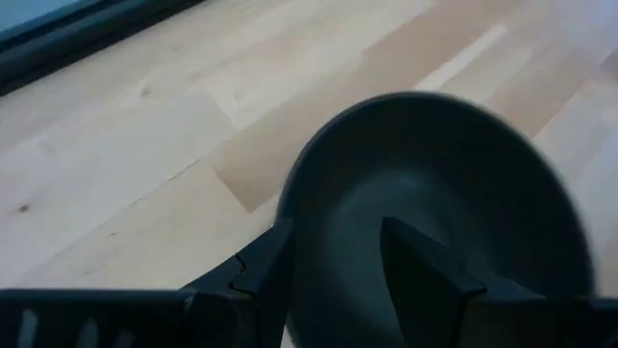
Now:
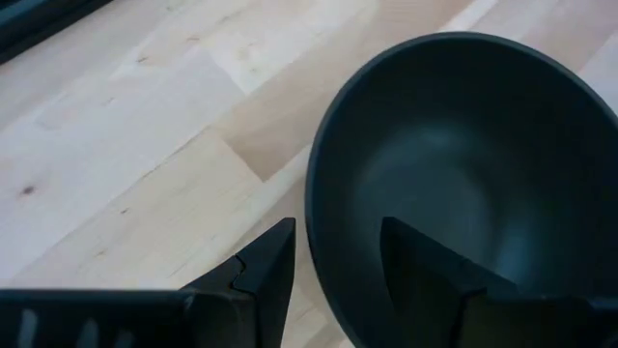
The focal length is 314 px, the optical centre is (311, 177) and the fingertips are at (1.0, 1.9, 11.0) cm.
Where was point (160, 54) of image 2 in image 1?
[163, 89]
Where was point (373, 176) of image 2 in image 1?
[345, 209]
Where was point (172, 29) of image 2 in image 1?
[175, 67]
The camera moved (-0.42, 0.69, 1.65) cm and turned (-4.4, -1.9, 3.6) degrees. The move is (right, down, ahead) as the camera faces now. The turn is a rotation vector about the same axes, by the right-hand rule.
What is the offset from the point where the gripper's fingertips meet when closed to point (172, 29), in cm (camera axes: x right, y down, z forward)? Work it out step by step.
Match in image 1: (175, 67)
Lens distortion: small
With the camera's turn undone = (175, 67) rotated by (4.4, 1.9, -3.6) degrees = (176, 50)
Shift in y = 50 - 29 = 21 px
Pixels from centre = 50 - 177 = -127 px
Depth = (focal length * move down - pixels from centre * move ahead) / shift = (314 * 0.69 - (-127) * 1.65) / 21 = (216.66 - (-209.55)) / 21 = 426.21 / 21 = 20.3 cm
Right of the camera: about -9.1 cm
Down from the camera: about -9.7 cm
From the fingertips = (right, down, depth) - fingertips = (-9.1, -9.7, 20.3) - (1.0, 1.9, 11.0) = (-10.1, -11.6, 9.3) cm
Between the fingers? no
